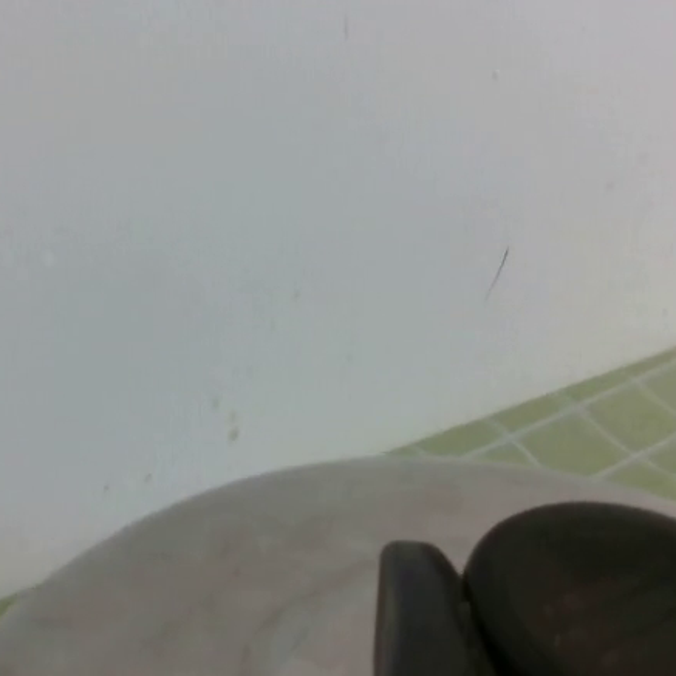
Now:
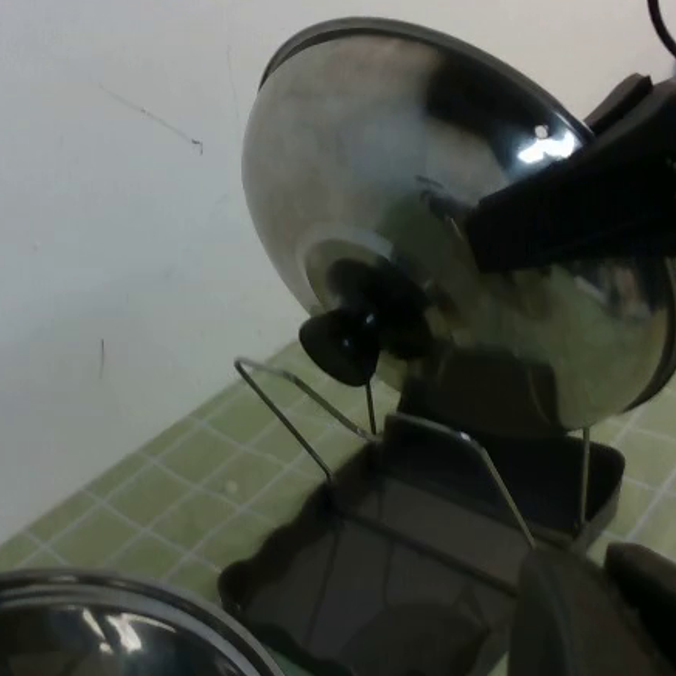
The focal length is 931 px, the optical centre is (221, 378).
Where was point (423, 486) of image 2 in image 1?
out of view
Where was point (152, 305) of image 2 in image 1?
[558, 264]
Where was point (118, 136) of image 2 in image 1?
[610, 24]
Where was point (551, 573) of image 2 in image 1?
on the gripper
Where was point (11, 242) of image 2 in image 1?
[447, 121]
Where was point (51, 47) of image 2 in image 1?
out of view
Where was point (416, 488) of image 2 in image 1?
out of view
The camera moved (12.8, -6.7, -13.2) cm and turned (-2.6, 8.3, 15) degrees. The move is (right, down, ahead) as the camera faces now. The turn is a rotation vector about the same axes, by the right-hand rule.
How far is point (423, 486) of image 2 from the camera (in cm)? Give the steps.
Same point in image 1: out of view, so can't triangulate
Depth by eye: about 61.9 cm
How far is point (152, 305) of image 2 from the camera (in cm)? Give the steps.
Same point in image 1: (558, 264)
Lens distortion: small
With the camera's turn undone = (558, 264) rotated by (2.6, -8.3, -15) degrees = (371, 162)
Parallax in x = 371 - 152 = 219 px
Pixels from centre = 371 - 221 = 150 px
Depth = (focal length * move right - pixels from centre * move ahead) / parallax = (931 * 12.8 - 150 * (-13.2)) / 219 = (11916.8 - (-1980)) / 219 = 13896.8 / 219 = 63.5 cm
